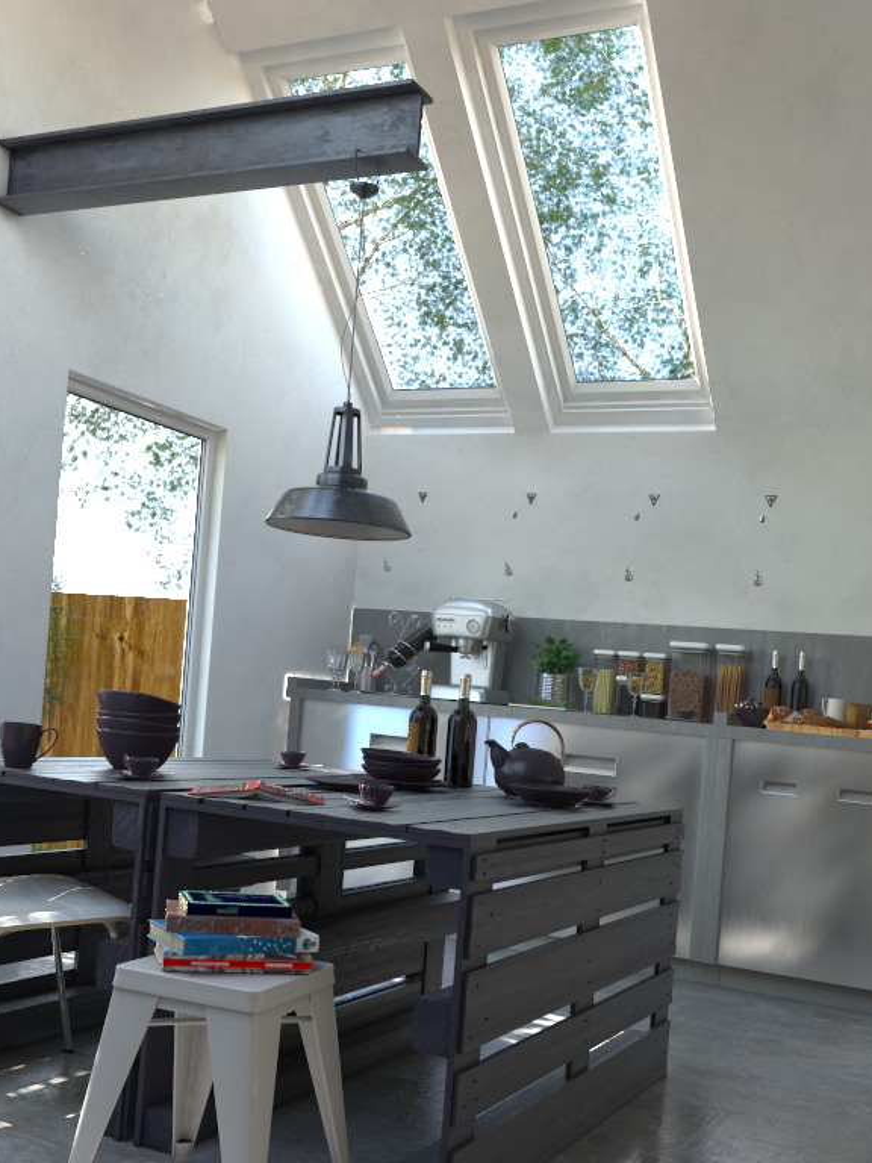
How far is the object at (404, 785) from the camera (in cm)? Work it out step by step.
Edges: (354, 781), (449, 784)
Physical span ~ 27.0 cm
Span in the image = sqrt((449 - 354)**2 + (784 - 781)**2) = 95 px
Focal length ~ 1320 px
Distance = focal length * physical span / span in the image = 1320 * 27.0 / 95 = 375.2 cm
